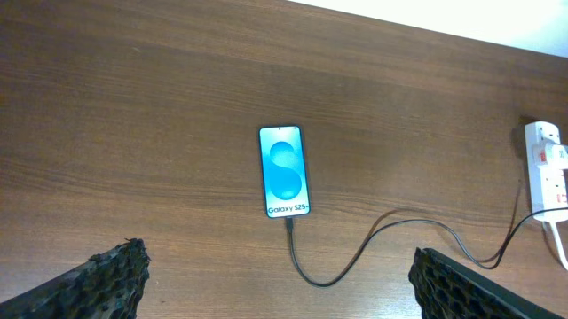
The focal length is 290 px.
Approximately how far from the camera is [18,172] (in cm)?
43.3

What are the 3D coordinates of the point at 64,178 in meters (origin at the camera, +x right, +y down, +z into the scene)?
(-0.343, 0.029, 0.443)

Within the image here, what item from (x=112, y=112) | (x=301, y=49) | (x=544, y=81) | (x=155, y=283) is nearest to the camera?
(x=155, y=283)

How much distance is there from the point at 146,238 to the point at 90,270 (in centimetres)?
42.1

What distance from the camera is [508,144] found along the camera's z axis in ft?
2.008

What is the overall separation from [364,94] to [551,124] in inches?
16.35

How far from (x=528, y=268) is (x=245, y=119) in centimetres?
62.2

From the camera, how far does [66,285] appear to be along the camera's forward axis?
2.60 inches

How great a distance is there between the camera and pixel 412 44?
0.619 meters

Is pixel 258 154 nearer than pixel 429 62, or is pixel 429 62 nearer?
pixel 258 154

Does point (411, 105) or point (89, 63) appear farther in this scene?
point (411, 105)

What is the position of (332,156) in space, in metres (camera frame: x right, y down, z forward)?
(0.088, -0.007, 0.532)

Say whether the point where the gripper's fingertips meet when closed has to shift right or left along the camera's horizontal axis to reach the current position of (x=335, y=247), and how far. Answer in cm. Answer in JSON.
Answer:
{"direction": "right", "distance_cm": 9.0}

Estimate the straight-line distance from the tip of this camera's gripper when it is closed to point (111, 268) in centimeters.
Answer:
5.0

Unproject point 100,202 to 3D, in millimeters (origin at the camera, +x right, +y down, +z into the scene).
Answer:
(-287, 66, 446)

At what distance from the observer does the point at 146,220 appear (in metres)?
0.453

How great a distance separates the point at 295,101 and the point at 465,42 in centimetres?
43.6

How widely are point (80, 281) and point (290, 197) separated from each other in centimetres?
43.2

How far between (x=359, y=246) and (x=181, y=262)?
30.0 cm

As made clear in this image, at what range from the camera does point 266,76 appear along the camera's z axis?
54.1 centimetres

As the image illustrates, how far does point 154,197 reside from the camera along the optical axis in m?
0.462

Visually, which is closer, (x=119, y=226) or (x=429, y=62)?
(x=119, y=226)

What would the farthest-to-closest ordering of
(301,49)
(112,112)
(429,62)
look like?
(429,62) > (301,49) > (112,112)

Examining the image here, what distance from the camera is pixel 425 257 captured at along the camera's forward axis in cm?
8.9

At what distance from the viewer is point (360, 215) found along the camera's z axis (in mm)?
519

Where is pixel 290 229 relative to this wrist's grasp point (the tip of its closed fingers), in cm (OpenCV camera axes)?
(1.1, 8.4, 39.6)

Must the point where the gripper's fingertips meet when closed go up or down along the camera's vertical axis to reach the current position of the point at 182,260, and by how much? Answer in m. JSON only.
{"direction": "down", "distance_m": 0.124}
